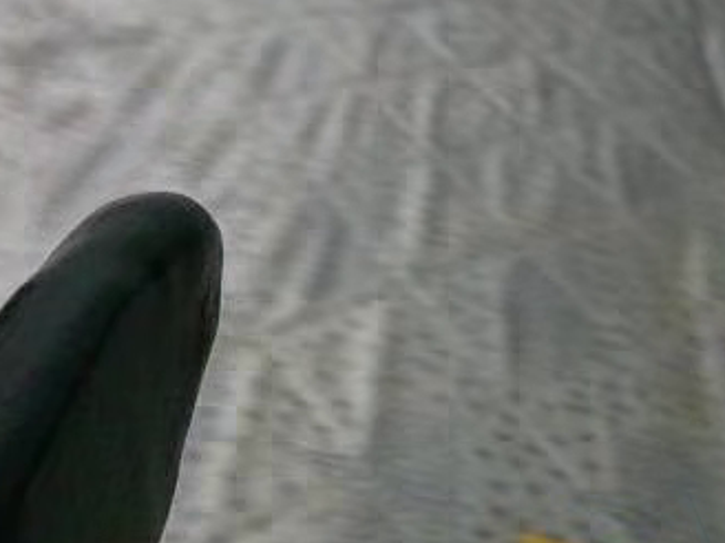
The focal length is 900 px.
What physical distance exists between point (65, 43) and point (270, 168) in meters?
0.190

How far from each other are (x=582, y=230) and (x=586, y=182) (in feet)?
0.185

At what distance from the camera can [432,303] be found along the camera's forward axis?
54.3 centimetres

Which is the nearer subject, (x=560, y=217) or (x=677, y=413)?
(x=677, y=413)

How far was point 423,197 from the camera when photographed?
607mm

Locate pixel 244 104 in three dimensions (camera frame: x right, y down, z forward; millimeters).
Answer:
(-83, -120, 645)

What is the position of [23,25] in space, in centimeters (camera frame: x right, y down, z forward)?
(-24.5, -18.0, 66.7)

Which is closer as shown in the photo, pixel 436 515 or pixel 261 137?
pixel 436 515

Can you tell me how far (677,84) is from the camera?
77.4cm

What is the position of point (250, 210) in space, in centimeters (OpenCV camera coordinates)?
(-6.8, -3.9, 57.1)

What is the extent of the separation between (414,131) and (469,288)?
0.506 feet

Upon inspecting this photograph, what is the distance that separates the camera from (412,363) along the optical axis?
0.510 meters

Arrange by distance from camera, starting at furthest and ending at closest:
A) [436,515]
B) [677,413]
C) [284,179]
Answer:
[284,179] > [677,413] > [436,515]

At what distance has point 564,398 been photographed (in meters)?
0.510

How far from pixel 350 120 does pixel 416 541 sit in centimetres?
32.3

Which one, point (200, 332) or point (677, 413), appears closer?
point (200, 332)

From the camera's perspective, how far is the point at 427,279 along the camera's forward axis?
21.87 inches

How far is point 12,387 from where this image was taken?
6.8cm

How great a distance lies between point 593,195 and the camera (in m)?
0.643

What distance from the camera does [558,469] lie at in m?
0.478

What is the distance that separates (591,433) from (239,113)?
32.4 cm

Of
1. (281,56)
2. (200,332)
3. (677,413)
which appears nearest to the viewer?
(200,332)

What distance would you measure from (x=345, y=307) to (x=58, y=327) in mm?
456
